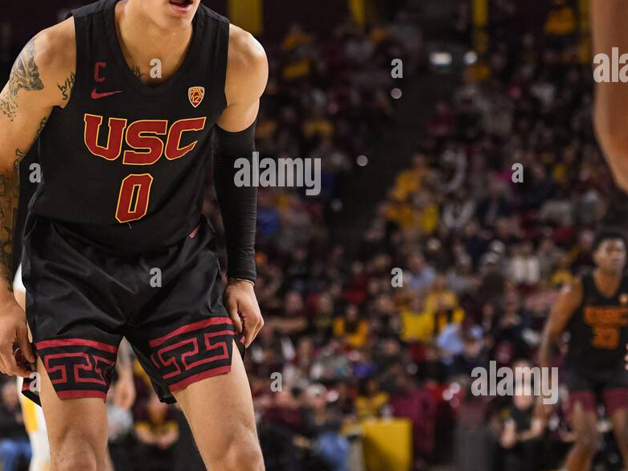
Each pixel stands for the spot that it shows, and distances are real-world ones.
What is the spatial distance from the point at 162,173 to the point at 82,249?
0.33 m

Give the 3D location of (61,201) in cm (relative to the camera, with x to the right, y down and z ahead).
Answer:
(-76, -10, 389)

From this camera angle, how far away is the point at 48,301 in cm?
379

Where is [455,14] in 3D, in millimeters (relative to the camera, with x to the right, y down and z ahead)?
(1953, -3058, 17977)

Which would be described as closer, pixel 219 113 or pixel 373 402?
pixel 219 113

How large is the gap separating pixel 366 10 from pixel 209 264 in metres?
15.2

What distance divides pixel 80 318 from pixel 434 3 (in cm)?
1678

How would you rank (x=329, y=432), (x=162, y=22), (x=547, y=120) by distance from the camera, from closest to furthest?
(x=162, y=22)
(x=329, y=432)
(x=547, y=120)

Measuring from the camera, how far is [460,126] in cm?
1582

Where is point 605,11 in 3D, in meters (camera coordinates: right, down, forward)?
(0.38, -0.29, 1.69)

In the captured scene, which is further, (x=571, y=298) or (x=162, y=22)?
(x=571, y=298)

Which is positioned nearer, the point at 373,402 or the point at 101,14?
the point at 101,14

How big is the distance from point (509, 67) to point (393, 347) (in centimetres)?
587

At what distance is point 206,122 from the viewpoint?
396 centimetres

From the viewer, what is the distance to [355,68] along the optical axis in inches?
673

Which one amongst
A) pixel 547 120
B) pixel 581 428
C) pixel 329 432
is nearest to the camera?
pixel 581 428

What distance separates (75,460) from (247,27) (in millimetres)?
15261

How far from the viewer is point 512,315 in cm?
1186

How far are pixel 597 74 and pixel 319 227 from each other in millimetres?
12556

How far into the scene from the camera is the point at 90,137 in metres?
3.83

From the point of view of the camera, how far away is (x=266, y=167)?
15603 millimetres

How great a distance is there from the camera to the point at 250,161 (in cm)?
421

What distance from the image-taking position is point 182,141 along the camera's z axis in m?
3.93
